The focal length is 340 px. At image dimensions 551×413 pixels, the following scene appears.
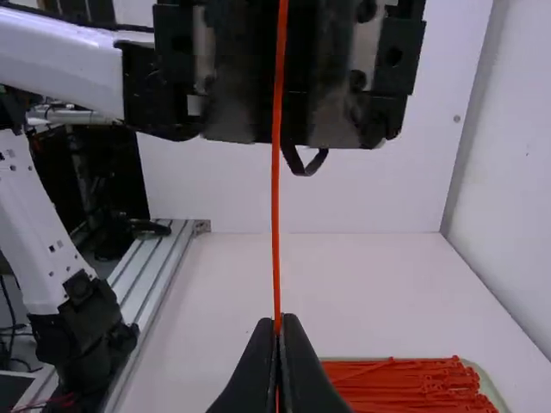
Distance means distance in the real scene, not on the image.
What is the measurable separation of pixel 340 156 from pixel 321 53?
0.72 meters

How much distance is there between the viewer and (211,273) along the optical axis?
29.42 inches

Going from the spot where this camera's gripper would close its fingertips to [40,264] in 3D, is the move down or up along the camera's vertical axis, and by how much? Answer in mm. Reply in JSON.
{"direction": "down", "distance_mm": 22}

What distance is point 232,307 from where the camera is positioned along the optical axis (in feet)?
2.13

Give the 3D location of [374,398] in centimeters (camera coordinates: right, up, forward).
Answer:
(13.9, -26.8, 47.6)

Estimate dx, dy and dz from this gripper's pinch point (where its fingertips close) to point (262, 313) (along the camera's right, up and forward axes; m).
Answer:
(-0.028, -0.160, 0.542)

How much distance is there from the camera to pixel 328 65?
0.12 meters

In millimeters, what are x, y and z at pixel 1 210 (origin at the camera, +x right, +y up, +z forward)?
(-267, 0, 324)

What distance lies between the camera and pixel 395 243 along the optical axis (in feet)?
2.85

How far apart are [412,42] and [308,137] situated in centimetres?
5.5

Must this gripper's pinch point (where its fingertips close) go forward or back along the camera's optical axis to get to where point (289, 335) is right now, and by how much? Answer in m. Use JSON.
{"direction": "back", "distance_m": 0.017}

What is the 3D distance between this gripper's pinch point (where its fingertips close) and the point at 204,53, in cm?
10.1

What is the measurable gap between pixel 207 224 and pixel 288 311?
36.2 cm

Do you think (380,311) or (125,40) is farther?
(380,311)

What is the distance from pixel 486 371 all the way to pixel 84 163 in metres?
2.06

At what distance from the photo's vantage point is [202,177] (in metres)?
0.84

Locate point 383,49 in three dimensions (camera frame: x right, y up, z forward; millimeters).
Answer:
(42, 63, 132)

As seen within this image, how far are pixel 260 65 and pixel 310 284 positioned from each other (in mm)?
628

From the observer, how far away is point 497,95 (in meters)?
0.72

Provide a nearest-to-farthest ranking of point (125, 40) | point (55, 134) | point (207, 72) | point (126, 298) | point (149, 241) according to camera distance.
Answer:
point (207, 72), point (125, 40), point (126, 298), point (149, 241), point (55, 134)

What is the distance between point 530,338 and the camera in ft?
2.01

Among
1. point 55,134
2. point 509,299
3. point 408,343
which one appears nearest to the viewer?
point 408,343

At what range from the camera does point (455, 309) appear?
652 mm

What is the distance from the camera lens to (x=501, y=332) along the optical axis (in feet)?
1.97

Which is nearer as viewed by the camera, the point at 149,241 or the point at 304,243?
the point at 149,241

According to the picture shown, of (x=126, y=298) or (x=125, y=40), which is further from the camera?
(x=126, y=298)

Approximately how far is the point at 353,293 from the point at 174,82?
626 millimetres
